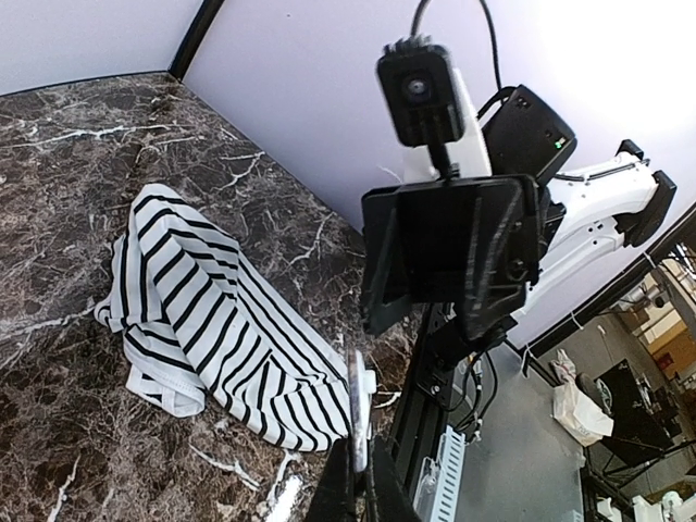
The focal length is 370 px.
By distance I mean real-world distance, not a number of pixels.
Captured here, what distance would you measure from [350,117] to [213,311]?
490 mm

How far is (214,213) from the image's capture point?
1.577 feet

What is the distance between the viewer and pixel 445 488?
0.395 m

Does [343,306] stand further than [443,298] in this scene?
Yes

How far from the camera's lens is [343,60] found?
621 millimetres

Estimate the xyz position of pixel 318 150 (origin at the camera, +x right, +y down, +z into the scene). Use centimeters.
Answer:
(-4.8, -21.2, 70.9)

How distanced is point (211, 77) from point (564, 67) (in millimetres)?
702

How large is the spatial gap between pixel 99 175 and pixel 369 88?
0.472 metres

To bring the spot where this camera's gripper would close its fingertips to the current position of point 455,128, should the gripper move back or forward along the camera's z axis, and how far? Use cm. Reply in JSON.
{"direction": "forward", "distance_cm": 6.9}

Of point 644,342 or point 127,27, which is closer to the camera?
point 127,27

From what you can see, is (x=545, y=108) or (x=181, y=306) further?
(x=181, y=306)

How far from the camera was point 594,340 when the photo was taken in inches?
148.85

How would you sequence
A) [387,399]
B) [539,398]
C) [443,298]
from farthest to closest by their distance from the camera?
[539,398] > [387,399] > [443,298]

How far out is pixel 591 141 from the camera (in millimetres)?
533

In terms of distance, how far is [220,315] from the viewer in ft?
1.000

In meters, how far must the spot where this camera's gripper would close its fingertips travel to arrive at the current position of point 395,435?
0.367

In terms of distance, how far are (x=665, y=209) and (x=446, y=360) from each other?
0.383m

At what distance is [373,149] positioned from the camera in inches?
26.52

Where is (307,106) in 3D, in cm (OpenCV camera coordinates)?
(-6.8, -29.6, 67.9)

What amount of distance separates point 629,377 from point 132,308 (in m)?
4.044

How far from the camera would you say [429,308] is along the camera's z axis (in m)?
0.646

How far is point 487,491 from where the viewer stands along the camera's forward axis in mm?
429

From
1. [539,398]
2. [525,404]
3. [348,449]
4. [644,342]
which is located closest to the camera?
[348,449]

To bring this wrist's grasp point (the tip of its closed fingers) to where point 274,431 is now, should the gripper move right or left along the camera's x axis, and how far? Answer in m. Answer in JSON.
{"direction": "left", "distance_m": 0.063}

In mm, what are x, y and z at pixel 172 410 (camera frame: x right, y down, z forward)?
(-143, 127, 275)

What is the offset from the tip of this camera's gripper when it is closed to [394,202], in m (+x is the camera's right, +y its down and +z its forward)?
(0.023, -0.082, 0.089)

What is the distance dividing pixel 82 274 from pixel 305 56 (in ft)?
1.818
